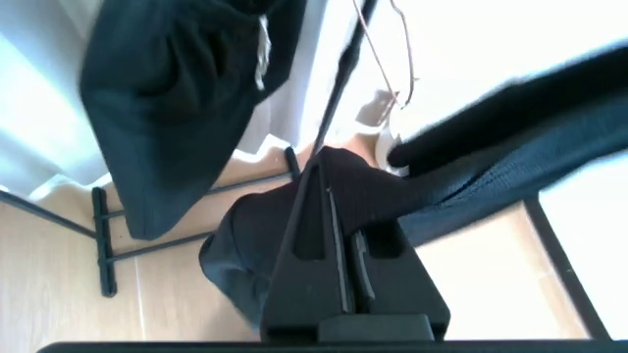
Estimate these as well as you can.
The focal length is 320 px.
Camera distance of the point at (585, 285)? 130.3 cm
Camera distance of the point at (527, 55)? 120.3 cm
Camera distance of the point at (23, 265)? 110.9 cm
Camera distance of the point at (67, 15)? 61.2 cm
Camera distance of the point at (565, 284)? 135.9 cm
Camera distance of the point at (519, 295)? 134.3 cm
